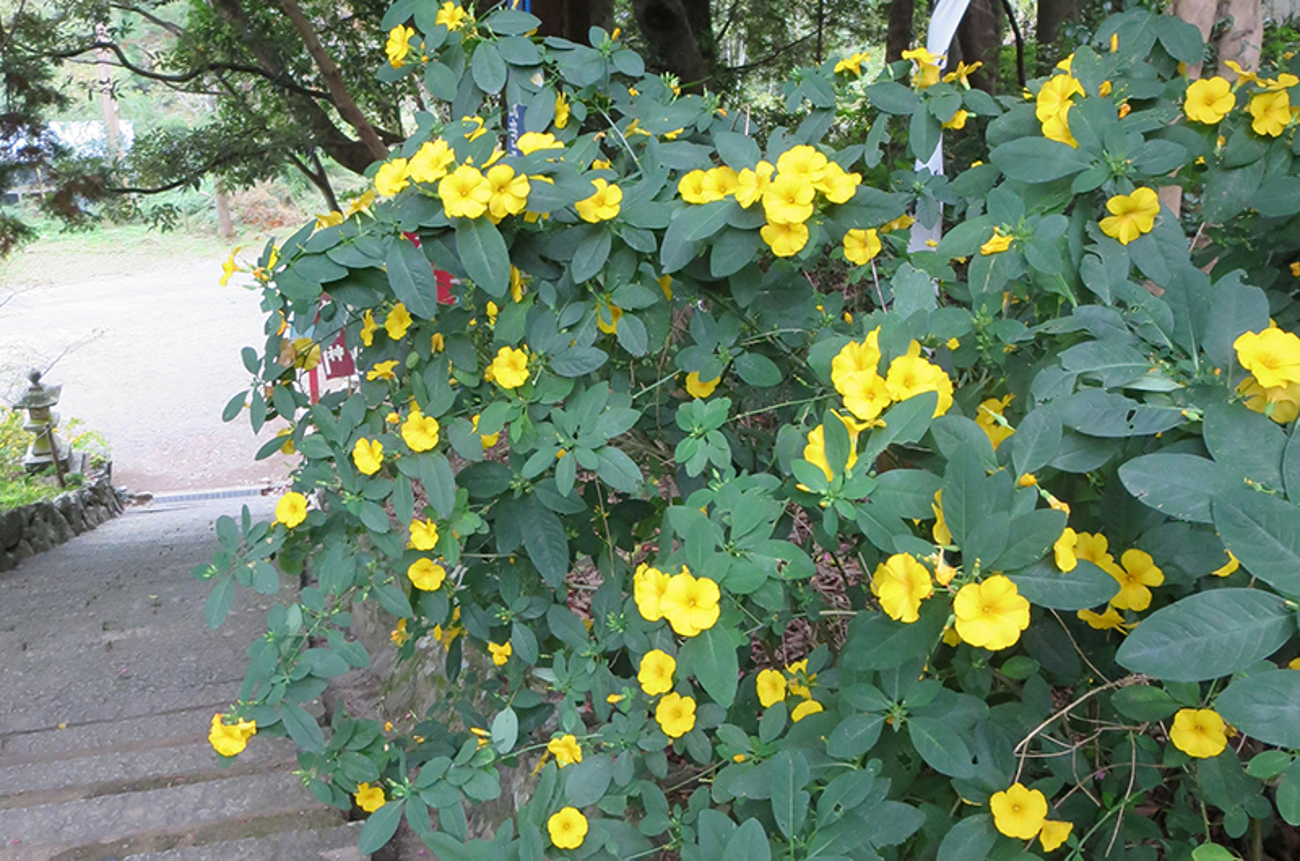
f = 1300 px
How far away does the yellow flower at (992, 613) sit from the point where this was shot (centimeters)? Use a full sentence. The range from the camera to the yellow flower at (992, 613) is 81.3 cm.
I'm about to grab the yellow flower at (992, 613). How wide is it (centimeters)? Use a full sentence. From the image, the width of the yellow flower at (992, 613) is estimated at 4.8 cm.
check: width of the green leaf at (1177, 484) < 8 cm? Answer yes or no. Yes
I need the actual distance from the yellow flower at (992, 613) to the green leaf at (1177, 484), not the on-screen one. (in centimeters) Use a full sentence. The direct distance between the yellow flower at (992, 613) and the green leaf at (1177, 484) works out to 13.7 cm.
